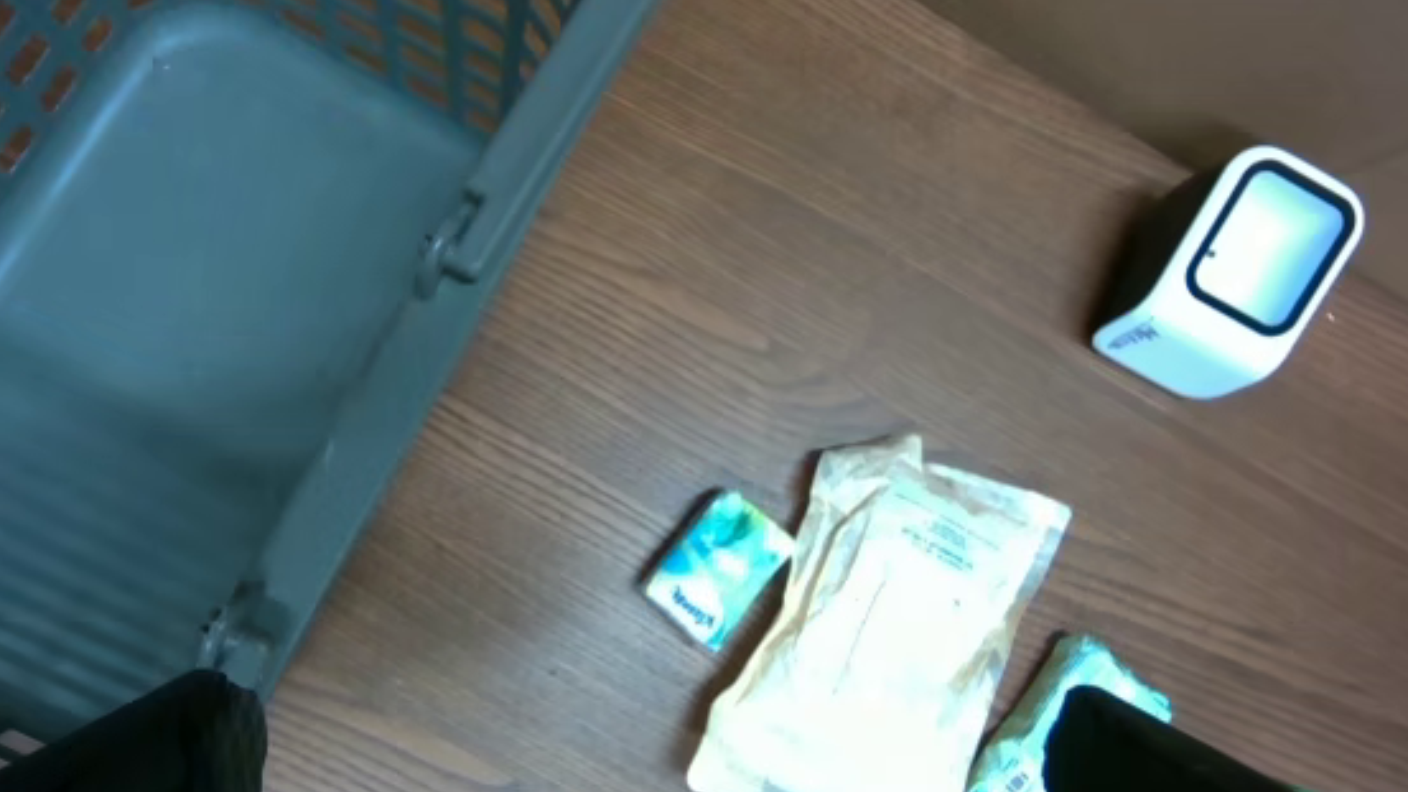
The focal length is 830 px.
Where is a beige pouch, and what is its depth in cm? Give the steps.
Location: (849, 719)
Edge pixels: (781, 609), (993, 690)
Size in pixels = √((993 − 781)² + (690 − 609)²) = 227 px
Physical size ≈ 12.5 cm
Distance = focal length × physical size ÷ size in pixels = 830 × 12.5 ÷ 227 = 45.7 cm
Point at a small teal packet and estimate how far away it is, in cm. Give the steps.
Location: (729, 553)
Edge pixels: (677, 622), (760, 512)
Size in pixels = √((760 − 677)² + (622 − 512)²) = 138 px
Physical size ≈ 7.3 cm
Distance = focal length × physical size ÷ size in pixels = 830 × 7.3 ÷ 138 = 43.9 cm
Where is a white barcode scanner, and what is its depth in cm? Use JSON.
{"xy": [1243, 245], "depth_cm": 45.9}
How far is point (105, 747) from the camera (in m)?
0.073
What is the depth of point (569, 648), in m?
0.451
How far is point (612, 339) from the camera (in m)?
0.477
